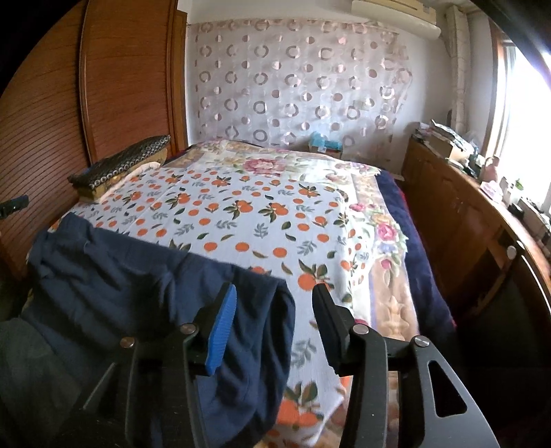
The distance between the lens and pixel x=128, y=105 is 83.2 cm.
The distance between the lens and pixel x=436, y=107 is 146.2 cm.
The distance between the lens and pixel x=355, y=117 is 178.5 cm.
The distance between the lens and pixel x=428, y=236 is 140.0 cm.
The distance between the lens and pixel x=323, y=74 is 161.0 cm.
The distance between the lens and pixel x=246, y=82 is 177.3 cm.
